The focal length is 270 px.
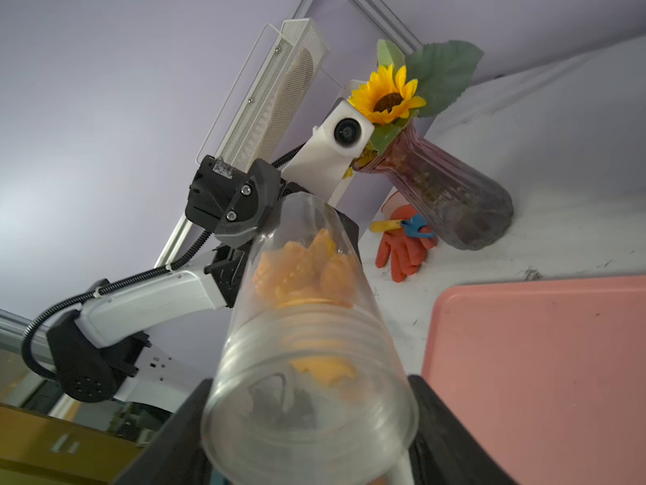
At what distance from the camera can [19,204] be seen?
0.559 meters

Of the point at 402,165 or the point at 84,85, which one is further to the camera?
the point at 84,85

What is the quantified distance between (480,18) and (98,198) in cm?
85.0

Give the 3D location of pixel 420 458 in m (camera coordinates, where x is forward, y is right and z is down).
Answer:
(0.082, 0.028, 0.059)

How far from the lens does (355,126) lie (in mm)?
218

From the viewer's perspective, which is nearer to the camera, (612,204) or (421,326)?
(612,204)

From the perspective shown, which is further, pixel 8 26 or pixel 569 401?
pixel 8 26

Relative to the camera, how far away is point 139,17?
0.514m

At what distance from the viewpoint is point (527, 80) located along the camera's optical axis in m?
0.481

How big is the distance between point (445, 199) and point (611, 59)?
0.274 m

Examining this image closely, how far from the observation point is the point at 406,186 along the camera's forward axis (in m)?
0.363

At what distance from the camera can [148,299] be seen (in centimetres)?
32.9

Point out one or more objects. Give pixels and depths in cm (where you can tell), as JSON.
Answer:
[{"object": "cookies", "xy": [302, 268]}, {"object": "orange glove", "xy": [400, 252], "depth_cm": 52.4}, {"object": "sunflower", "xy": [386, 98], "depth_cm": 30.7}, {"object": "ribbed purple glass vase", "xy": [449, 202]}]

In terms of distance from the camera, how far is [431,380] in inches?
14.70

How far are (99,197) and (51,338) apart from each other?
15.28 inches

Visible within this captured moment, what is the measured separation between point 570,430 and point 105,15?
892 mm

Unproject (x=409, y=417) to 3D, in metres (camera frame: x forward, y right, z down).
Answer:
(0.078, 0.024, 0.045)

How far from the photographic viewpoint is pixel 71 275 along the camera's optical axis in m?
0.622
